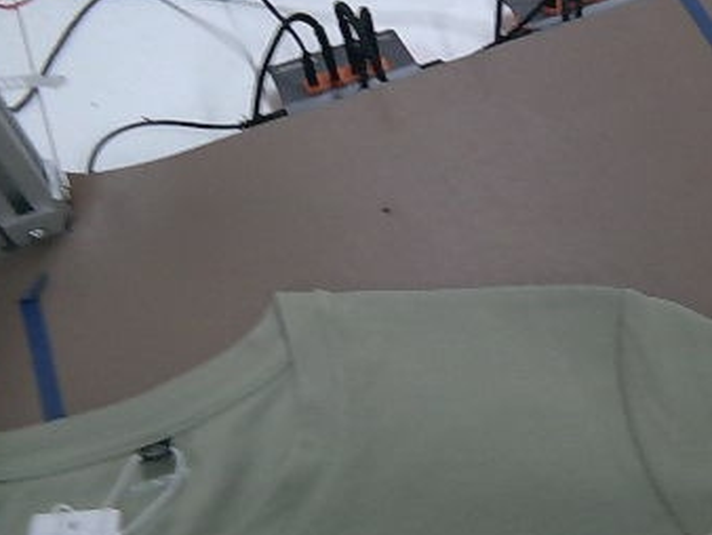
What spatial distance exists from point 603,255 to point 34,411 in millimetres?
286

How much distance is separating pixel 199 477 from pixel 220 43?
0.368 metres

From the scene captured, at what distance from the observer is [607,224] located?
492 millimetres

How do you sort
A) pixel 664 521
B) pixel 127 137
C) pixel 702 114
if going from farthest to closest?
pixel 127 137 > pixel 702 114 > pixel 664 521

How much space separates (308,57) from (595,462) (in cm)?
33.2

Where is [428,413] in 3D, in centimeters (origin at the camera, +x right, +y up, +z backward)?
(3.4, -6.8, -45.3)

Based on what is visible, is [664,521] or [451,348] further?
[451,348]

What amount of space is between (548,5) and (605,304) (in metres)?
0.275

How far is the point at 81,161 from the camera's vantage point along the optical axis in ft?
2.202

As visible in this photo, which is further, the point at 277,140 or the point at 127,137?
the point at 127,137

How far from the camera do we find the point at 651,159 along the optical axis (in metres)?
0.509

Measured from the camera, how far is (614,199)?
500 millimetres

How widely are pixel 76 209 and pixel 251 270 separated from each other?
102 millimetres

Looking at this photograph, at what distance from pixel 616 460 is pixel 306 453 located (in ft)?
0.459

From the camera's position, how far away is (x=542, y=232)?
0.494 metres

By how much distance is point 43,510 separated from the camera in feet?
1.473

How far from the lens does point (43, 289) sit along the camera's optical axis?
503 mm

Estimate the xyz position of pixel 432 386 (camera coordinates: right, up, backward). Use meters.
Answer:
(0.036, -0.056, -0.459)

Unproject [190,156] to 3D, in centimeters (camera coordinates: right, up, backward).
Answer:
(-9.0, 6.0, -53.5)

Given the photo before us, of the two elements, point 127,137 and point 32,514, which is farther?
point 127,137

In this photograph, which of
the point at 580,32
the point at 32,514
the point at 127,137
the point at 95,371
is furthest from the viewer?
the point at 127,137

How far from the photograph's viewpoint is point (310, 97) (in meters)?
0.648

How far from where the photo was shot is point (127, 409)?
0.469 m
